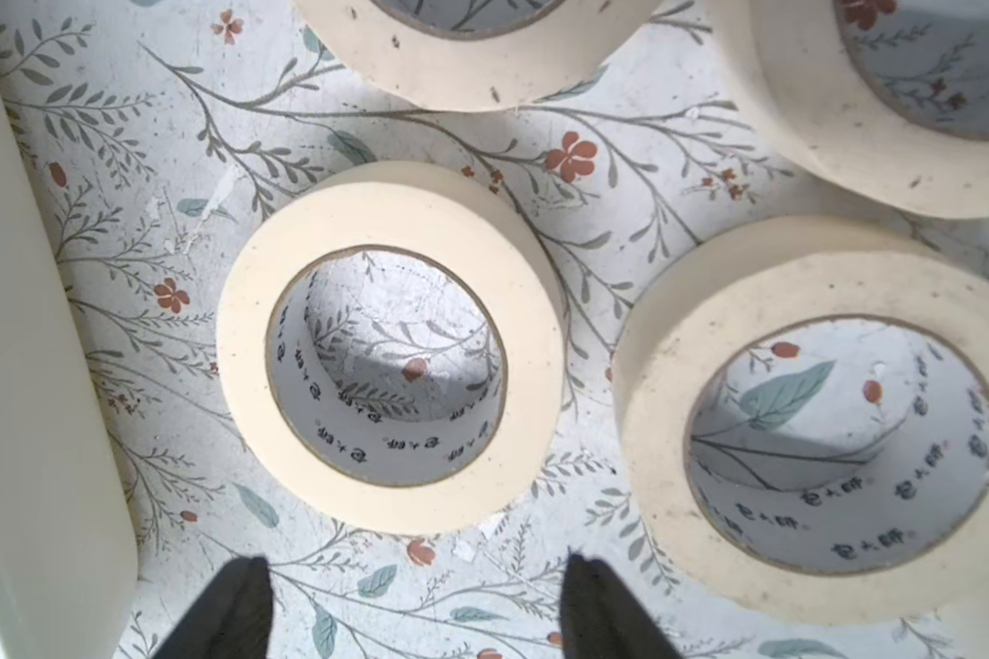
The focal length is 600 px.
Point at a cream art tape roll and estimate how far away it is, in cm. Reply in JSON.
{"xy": [843, 398], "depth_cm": 20.6}
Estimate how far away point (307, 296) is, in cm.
23.0
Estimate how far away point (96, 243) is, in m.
0.242
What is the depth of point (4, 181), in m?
0.216
